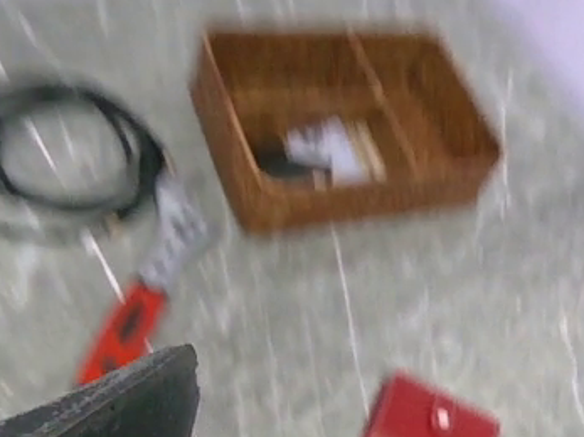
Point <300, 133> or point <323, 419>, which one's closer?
Point <323, 419>
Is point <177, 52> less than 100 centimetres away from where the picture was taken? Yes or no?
Yes
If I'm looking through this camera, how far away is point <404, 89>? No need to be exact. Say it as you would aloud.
Eighty-four centimetres
